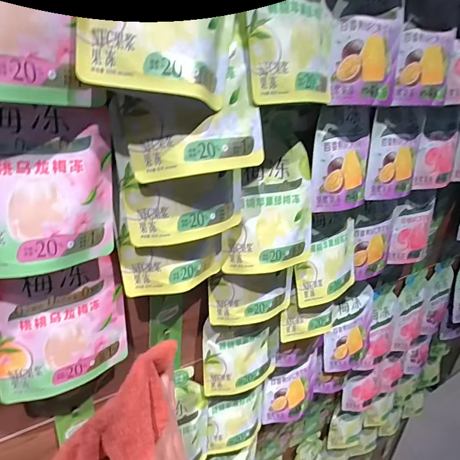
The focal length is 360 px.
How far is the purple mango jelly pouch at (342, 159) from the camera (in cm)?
49.0
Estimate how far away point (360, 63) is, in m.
0.432
